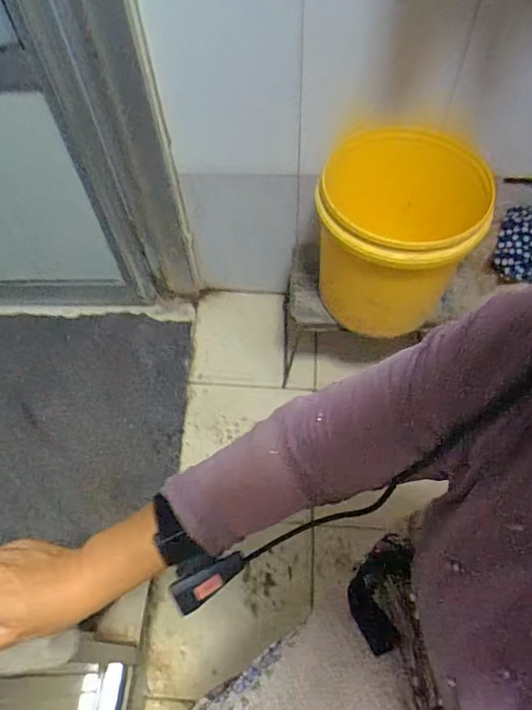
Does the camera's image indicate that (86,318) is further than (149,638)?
Yes

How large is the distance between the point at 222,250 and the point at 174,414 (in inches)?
15.30

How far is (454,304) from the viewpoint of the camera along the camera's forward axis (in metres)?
0.94

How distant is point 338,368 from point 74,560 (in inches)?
30.88

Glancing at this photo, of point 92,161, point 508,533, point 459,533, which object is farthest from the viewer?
point 92,161

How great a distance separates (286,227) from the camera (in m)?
1.08

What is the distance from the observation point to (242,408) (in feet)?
3.57

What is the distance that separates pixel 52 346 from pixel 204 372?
1.182 feet

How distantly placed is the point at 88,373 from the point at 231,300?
0.39 meters

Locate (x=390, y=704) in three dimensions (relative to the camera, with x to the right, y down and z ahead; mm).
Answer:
(112, 315, 443)

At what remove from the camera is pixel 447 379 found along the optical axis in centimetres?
29.2

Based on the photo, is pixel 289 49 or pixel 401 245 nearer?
pixel 401 245

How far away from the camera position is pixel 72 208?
1009mm

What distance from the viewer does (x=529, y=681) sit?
261 mm

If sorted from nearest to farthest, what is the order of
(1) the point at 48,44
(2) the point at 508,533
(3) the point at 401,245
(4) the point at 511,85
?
1. (2) the point at 508,533
2. (3) the point at 401,245
3. (1) the point at 48,44
4. (4) the point at 511,85

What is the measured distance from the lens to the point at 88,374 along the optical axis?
1.12 meters

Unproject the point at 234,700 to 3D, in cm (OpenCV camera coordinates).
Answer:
(-2.9, 31.5, 44.7)

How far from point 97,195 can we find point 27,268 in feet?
0.98

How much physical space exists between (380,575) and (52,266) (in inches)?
38.78

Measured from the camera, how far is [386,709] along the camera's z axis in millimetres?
440

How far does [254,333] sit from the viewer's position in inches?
48.06

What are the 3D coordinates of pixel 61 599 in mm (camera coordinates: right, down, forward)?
(-162, 194, 390)
